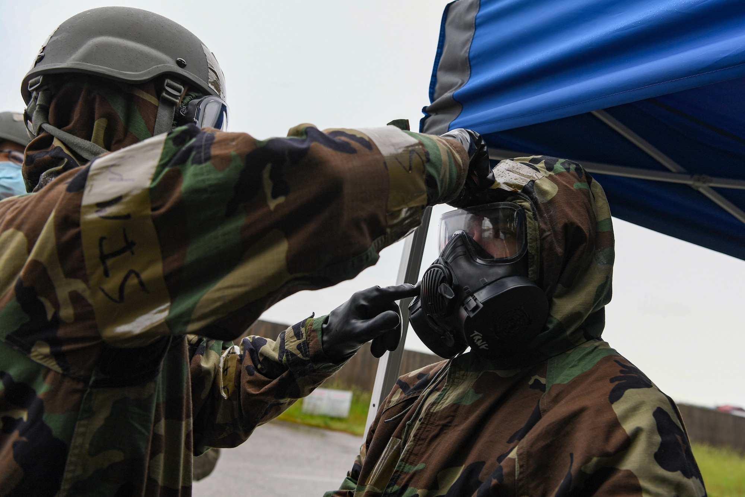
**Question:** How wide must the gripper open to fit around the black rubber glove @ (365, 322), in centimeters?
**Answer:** 10.0 cm

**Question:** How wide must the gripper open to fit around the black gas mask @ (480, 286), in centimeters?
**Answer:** 17.7 cm

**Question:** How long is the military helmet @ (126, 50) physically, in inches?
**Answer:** 10.0 in

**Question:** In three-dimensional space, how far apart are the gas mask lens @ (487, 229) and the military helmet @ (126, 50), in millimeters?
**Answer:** 576 mm

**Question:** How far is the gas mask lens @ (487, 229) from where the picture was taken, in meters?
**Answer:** 1.001 m

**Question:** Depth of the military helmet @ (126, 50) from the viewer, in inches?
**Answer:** 36.3 in

